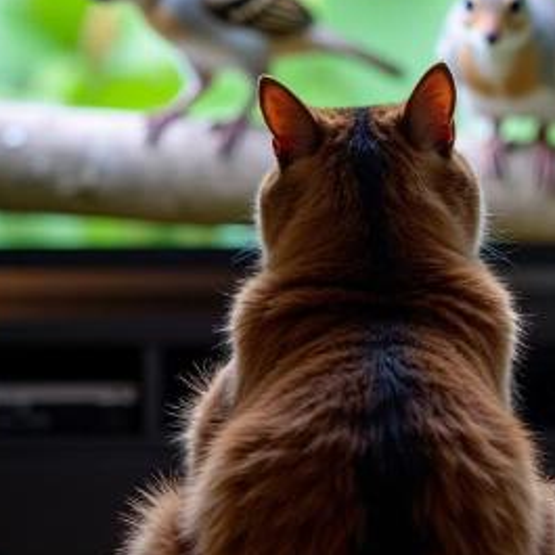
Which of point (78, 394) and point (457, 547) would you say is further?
point (78, 394)

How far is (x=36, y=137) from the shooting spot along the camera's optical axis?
3.40 meters

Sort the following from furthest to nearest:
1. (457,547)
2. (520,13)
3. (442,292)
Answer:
(520,13) → (442,292) → (457,547)

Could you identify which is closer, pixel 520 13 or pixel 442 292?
pixel 442 292

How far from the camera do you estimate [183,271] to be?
3.70 meters

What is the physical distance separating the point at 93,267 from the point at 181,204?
0.19 metres

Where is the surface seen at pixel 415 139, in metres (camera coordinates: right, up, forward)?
(0.10, 0.10, 1.45)

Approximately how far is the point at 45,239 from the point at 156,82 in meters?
0.33

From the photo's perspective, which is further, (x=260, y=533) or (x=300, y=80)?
(x=300, y=80)

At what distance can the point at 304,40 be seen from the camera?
333 centimetres

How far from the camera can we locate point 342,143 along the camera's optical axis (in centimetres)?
143

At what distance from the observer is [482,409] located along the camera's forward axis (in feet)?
4.22

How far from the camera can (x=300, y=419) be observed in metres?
1.24

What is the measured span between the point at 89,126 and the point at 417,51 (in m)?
0.57

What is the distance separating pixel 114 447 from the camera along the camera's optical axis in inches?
127

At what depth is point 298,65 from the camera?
3375 millimetres

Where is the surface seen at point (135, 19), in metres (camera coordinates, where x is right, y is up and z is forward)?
(-0.24, 0.44, 3.36)

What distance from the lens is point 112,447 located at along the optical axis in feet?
10.6

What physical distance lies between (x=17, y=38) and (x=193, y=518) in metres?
2.16

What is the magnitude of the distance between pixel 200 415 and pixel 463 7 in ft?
5.89

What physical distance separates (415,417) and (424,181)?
0.28 m

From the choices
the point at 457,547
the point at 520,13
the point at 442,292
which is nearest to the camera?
the point at 457,547

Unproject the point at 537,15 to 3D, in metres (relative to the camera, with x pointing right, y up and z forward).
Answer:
(0.42, 0.42, 3.19)
